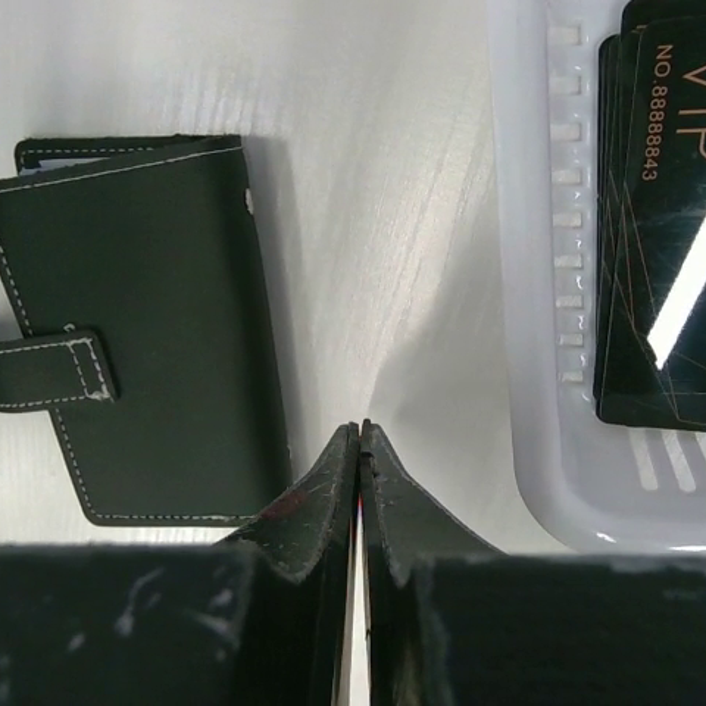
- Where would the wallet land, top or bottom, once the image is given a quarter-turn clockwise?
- Top.
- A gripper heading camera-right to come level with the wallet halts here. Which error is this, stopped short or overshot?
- Overshot.
